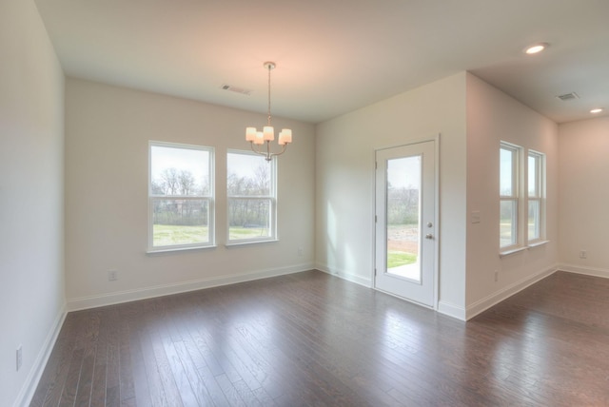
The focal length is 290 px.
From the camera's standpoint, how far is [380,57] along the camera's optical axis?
298 cm

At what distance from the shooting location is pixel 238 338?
286 centimetres

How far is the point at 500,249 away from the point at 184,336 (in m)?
4.12

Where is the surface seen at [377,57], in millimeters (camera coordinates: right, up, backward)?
(755, 1515, -2979)

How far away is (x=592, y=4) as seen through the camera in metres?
2.13

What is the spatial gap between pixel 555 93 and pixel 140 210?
5.90 meters

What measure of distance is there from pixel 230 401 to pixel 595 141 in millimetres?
6958

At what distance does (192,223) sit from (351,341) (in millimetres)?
2884

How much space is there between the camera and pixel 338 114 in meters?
5.01

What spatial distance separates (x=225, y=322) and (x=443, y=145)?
3.32m

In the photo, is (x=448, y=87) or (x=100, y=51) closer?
(x=100, y=51)

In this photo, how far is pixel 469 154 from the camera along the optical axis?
3.31m

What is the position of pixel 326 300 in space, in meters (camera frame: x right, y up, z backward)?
(0.31, -1.33, -3.95)

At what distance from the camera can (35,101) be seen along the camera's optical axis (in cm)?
227

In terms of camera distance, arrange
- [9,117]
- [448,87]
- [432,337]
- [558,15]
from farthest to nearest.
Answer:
[448,87] → [432,337] → [558,15] → [9,117]

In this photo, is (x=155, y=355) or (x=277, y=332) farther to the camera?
(x=277, y=332)

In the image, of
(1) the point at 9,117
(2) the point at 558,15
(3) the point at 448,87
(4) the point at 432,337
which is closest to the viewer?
(1) the point at 9,117

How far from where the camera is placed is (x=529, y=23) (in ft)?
7.78

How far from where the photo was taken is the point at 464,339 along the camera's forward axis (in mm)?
2816

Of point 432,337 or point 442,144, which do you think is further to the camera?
point 442,144

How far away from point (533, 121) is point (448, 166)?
8.09 ft

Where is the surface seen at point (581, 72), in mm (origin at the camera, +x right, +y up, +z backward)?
(3164, 1492, -3275)

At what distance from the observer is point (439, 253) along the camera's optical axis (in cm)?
354
